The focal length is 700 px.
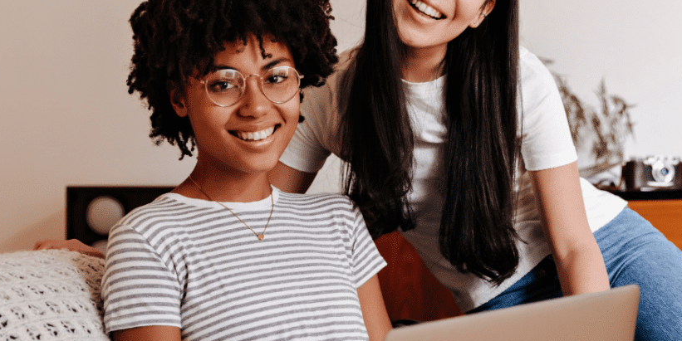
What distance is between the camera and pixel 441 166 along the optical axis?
1258mm

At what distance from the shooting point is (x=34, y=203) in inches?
116

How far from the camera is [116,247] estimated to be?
2.63ft

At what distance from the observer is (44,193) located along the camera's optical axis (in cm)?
294

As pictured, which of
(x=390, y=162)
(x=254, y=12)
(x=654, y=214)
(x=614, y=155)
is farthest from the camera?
(x=614, y=155)

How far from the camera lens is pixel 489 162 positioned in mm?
1192

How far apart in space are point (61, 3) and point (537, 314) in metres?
2.75

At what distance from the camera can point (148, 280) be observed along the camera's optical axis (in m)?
0.78

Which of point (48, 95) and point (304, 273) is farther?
point (48, 95)

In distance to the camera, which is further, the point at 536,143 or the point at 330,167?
the point at 330,167

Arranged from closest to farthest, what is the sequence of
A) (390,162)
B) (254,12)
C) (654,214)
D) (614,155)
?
1. (254,12)
2. (390,162)
3. (654,214)
4. (614,155)

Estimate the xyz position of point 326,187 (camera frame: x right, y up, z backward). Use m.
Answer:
(-0.06, -0.06, -2.70)

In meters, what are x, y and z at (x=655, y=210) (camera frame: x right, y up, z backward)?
(0.95, -0.12, -2.16)

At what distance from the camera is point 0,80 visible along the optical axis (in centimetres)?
294

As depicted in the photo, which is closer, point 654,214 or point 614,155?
point 654,214

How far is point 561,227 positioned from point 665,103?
1.69m

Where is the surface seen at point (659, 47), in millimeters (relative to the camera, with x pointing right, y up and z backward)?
(1185, 460, -2652)

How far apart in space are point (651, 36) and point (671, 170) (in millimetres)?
573

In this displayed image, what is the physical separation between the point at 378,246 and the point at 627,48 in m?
1.27

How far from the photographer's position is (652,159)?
2388mm

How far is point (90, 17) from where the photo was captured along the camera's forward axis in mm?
2855

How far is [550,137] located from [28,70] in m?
2.40

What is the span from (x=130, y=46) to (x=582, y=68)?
5.93 ft
